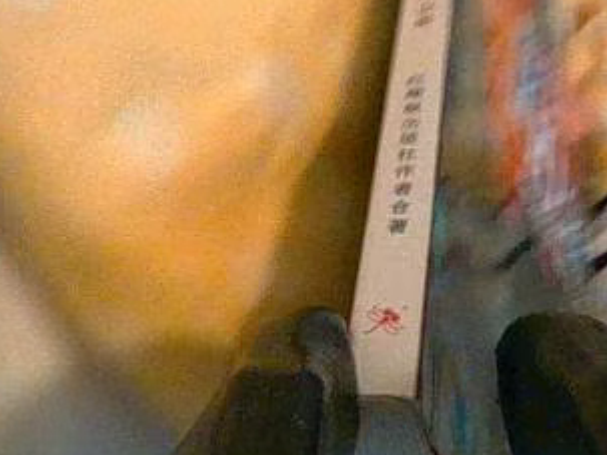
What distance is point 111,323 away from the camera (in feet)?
0.339

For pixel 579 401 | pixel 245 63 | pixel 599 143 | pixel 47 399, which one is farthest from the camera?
pixel 599 143

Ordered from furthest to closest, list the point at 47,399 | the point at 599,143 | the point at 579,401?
1. the point at 599,143
2. the point at 47,399
3. the point at 579,401

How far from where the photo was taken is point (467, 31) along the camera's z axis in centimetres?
16.3

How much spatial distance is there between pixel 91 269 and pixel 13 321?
0.036 ft

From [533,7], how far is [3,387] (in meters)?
0.179

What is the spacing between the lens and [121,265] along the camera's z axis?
0.336ft

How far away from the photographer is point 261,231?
0.390 ft

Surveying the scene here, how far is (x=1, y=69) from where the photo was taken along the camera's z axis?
0.310 feet

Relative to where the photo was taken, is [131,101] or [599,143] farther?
[599,143]

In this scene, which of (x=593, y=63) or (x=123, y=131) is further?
(x=593, y=63)

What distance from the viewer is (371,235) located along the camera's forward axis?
0.386 feet

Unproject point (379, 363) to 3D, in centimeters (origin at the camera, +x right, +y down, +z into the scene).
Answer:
(1.0, 1.7, 10.2)

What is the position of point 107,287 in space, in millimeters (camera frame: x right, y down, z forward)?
(-24, 8, 102)

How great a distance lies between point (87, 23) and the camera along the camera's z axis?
101mm

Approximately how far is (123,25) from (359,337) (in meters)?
0.049

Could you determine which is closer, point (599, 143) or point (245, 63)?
point (245, 63)

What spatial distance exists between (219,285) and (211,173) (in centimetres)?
1.5

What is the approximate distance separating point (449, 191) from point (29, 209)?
6.6 cm

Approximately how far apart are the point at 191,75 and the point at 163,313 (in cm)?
3.2

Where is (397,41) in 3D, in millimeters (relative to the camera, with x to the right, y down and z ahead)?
(17, -34, 149)

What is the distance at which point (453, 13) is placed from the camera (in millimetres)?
156

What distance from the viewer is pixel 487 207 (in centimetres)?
15.5
